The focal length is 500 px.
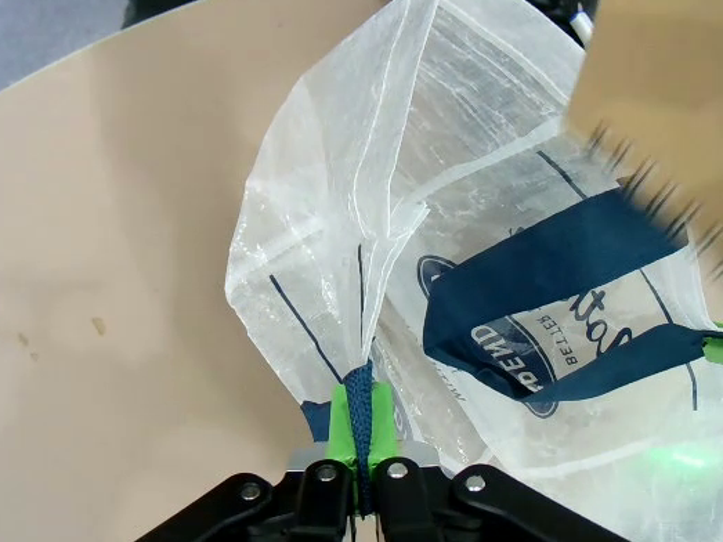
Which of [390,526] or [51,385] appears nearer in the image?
[390,526]

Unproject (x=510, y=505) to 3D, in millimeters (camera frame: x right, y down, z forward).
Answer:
(29, 47, 89)

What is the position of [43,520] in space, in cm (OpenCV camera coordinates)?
(-23.4, 18.0, 28.0)

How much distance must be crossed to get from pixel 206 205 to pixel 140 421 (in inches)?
6.30

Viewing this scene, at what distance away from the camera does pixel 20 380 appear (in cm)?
28.6

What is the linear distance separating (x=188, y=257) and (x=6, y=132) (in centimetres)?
17.2

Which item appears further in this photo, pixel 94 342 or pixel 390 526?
pixel 94 342

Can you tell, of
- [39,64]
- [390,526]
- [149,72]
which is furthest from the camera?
[39,64]

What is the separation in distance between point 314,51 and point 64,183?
0.721 feet

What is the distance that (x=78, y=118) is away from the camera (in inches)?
12.24

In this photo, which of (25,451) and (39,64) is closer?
(25,451)

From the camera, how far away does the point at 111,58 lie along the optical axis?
32.0cm

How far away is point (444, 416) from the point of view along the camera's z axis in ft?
1.199

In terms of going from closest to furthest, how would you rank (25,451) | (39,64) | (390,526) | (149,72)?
(390,526) → (25,451) → (149,72) → (39,64)

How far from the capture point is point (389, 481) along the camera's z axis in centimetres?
9.7

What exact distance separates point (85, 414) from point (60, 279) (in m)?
0.094

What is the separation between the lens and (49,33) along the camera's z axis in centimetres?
104.2

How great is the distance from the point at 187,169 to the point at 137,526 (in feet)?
0.862

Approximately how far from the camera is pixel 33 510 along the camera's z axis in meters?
0.279

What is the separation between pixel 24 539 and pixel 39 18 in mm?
1317

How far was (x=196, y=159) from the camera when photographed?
13.55 inches

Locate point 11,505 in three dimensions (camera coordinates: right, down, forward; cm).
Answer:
(-25.6, 16.8, 27.2)

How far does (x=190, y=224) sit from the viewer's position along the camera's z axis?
1.117ft
